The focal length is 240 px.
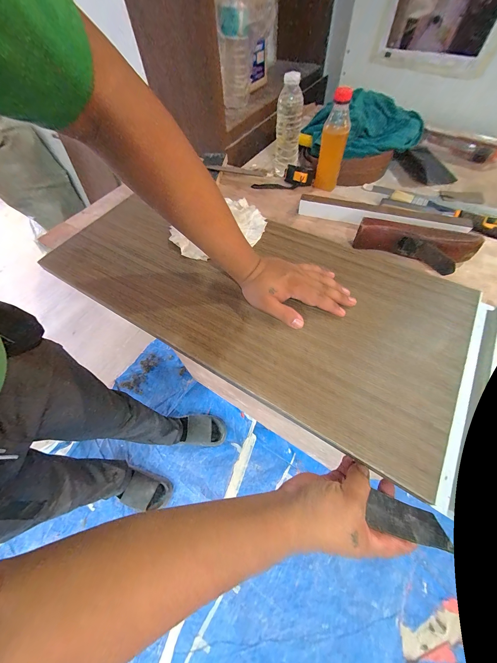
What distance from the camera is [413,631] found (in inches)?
28.71

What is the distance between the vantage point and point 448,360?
321 mm

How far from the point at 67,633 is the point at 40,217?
186.6cm

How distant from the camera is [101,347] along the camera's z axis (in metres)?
1.357

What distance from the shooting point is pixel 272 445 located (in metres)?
0.993

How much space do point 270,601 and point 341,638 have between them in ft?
0.727

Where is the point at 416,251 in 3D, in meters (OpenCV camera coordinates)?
(0.295, -0.141, 0.429)

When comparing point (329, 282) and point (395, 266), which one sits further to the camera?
point (395, 266)

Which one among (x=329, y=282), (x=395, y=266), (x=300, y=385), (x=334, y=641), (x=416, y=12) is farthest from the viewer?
(x=334, y=641)

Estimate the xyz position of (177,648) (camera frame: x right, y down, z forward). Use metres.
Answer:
(-0.206, 0.925, 0.711)

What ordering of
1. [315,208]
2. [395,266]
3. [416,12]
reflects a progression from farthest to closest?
[416,12]
[315,208]
[395,266]

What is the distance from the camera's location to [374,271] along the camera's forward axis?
40.9 centimetres

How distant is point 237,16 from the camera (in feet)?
2.058

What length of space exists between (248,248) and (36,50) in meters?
0.248

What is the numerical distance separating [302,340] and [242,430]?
2.598ft

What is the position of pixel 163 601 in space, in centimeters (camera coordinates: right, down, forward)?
(-6.3, 20.0, 18.0)

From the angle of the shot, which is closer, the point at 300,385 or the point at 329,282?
the point at 300,385

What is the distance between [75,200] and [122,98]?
1585 millimetres

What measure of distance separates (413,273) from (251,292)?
27.9 centimetres

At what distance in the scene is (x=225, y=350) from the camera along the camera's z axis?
0.349 m

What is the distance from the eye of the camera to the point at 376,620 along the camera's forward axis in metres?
0.754

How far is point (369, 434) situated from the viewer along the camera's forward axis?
284 millimetres

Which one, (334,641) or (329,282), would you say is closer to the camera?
(329,282)
